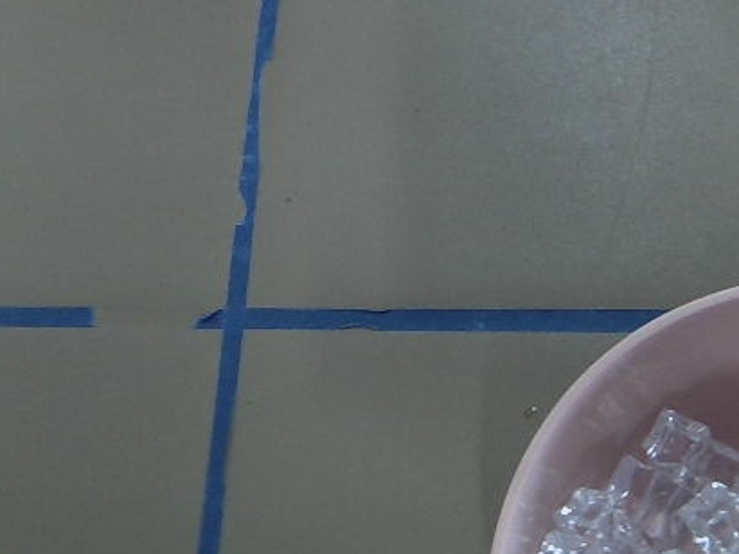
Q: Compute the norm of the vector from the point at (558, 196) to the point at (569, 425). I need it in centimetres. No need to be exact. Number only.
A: 14
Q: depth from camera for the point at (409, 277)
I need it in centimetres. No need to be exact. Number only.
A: 37
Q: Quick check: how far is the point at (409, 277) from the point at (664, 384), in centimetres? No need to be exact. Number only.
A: 13
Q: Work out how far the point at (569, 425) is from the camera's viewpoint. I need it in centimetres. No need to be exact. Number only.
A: 26
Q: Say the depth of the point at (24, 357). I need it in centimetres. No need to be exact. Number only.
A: 41
